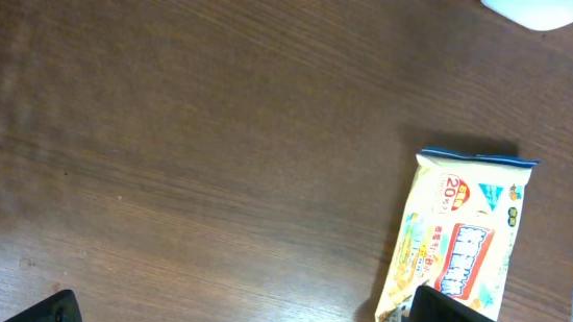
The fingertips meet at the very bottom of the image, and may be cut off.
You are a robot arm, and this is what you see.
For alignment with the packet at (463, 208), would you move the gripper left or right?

Right.

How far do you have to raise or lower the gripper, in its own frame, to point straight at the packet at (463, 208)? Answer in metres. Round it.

0.09 m down.

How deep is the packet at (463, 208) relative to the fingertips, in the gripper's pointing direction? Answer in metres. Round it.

Around 0.21 m.

